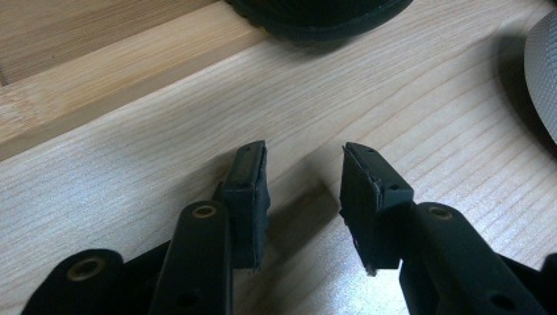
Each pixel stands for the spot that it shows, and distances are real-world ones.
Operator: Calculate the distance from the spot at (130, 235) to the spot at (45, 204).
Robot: 3.2 cm
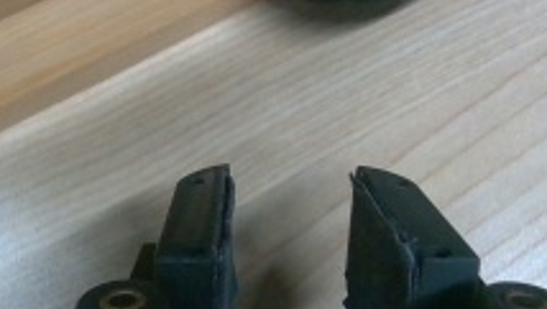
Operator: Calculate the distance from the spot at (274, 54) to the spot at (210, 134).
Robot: 2.7 cm
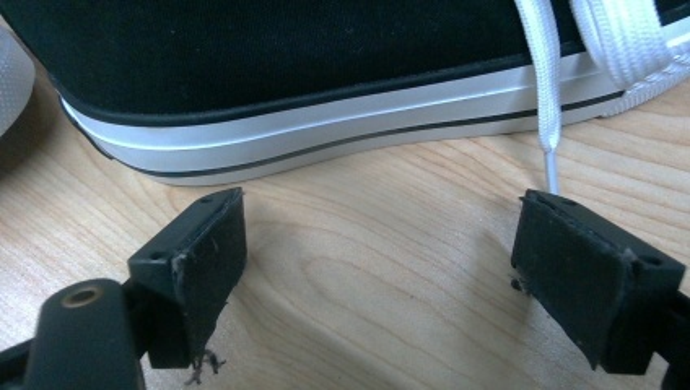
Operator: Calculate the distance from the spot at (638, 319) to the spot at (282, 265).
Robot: 10.2 cm
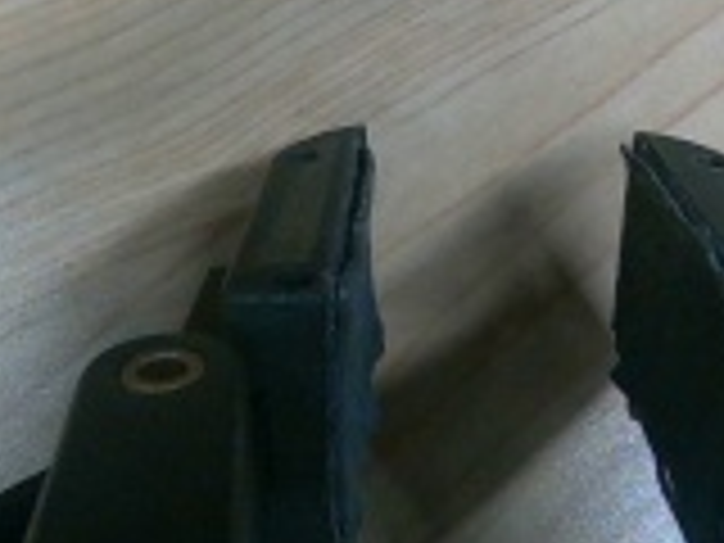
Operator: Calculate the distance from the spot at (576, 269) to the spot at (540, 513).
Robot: 2.8 cm
